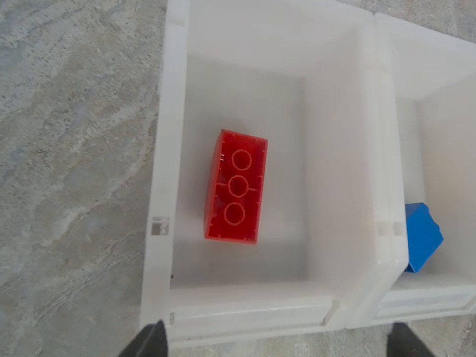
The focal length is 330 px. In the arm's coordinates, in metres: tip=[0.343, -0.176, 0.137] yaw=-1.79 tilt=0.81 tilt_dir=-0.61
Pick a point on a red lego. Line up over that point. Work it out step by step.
Red lego: pixel (236, 186)
Where the gripper would land: (214, 302)
Error right in the picture: about 0.016 m
Error up in the picture: about 0.061 m
Picture right, in the arm's axes = (cos(yaw), sin(yaw)) = (cos(-1.79), sin(-1.79)) = (-0.217, -0.976)
Picture up, in the arm's axes = (-sin(yaw), cos(yaw)) = (0.976, -0.217)
Move = error right * picture right + error up * picture up = 0.016 * (-0.217, -0.976) + 0.061 * (0.976, -0.217) = (0.056, -0.029) m
New position = tip + move = (0.343, -0.176) + (0.056, -0.029) = (0.399, -0.205) m
Length of the move = sqrt(0.056^2 + (-0.029)^2) = 0.063 m
Lined up already (within 0.02 m)? 0.063 >= 0.02, so no
